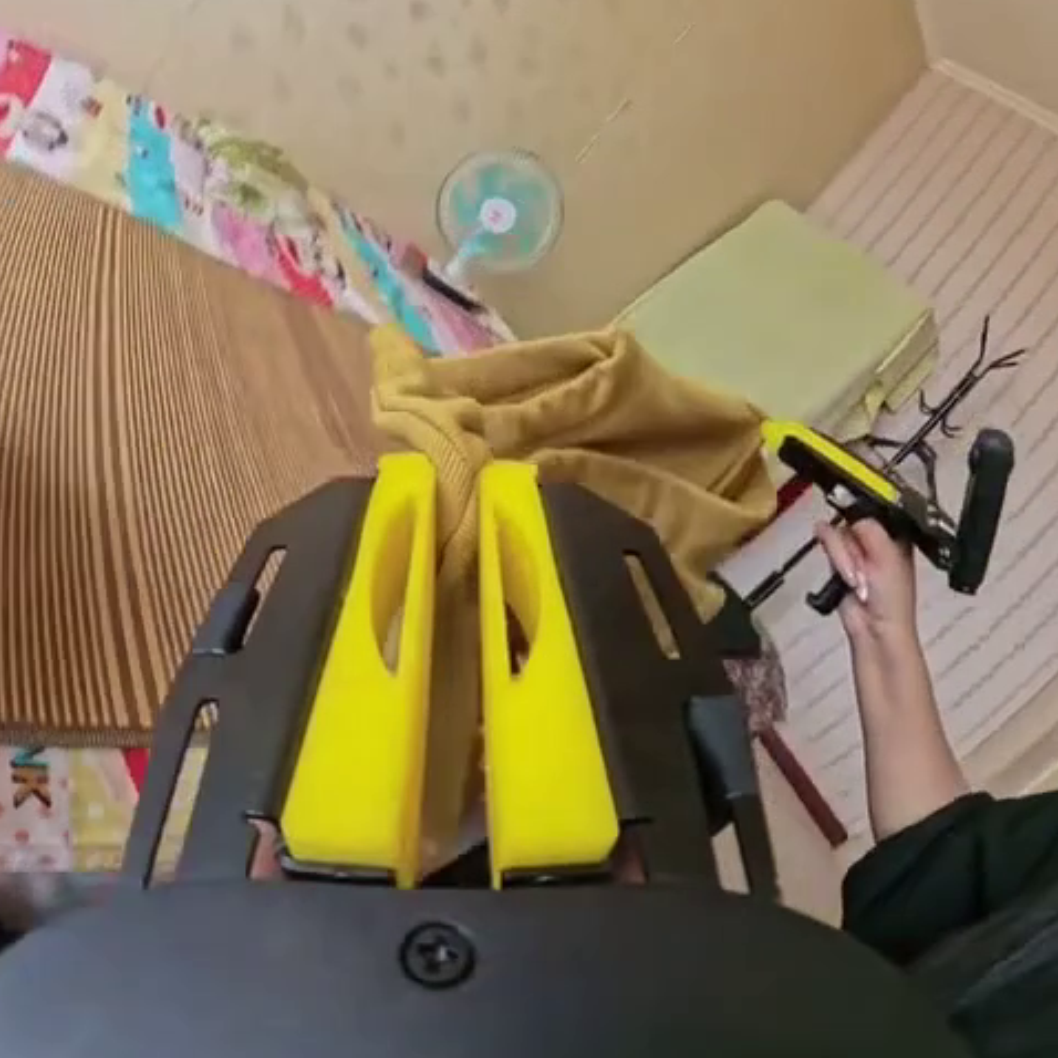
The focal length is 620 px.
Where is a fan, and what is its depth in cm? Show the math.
Position in the image: (492, 206)
Edge pixels: (498, 272), (501, 150)
Size in the image = sqrt((501 - 498)^2 + (272 - 150)^2) = 122 px
True size ≈ 35.8 cm
Distance from the camera = focal length * true size / size in the image = 620 * 35.8 / 122 = 181.9 cm
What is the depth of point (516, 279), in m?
2.297
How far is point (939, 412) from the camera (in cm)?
207.0
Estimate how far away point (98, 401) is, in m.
0.562
